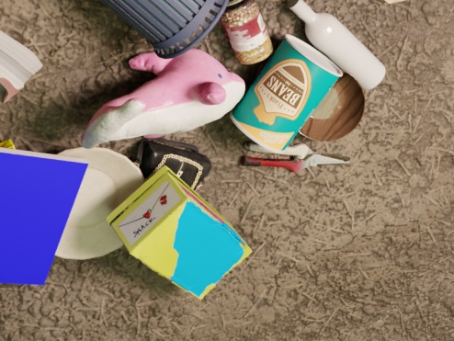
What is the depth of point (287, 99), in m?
1.184
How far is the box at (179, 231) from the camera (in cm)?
125.2
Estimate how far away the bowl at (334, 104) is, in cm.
130.3
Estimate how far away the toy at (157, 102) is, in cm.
117.2
